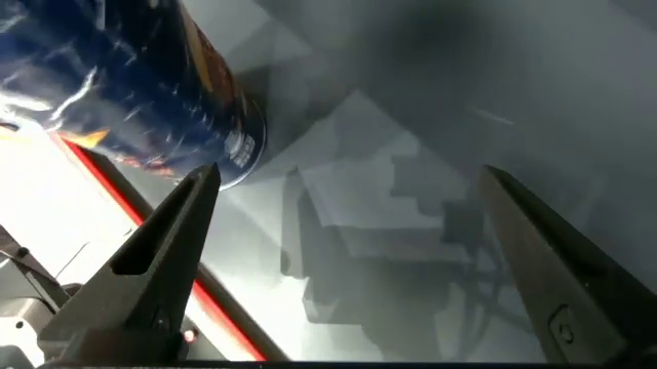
Operator: How far does the camera sit from the spot at [329, 60]? (in mm) A rough figure will do. Don't use digits.
Robot: two hundred thirty-two millimetres
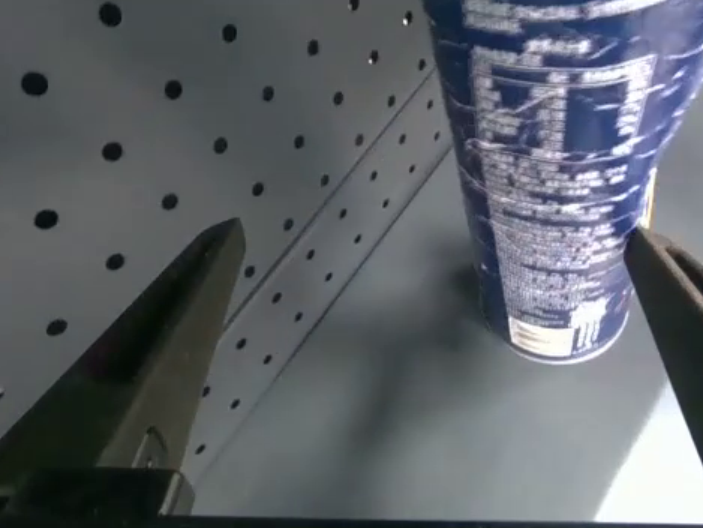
Operator: How far does the camera sit from the spot at [679, 264]? (in mm) A rough figure will do. Don't use digits.
Robot: one hundred four millimetres
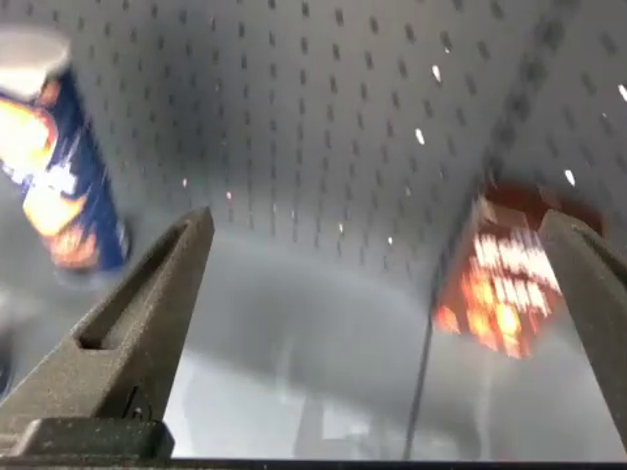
Operator: How far does the camera sit from the spot at [311, 136]? (in mm) A rough figure will do. Don't use digits.
Robot: three hundred ninety-one millimetres
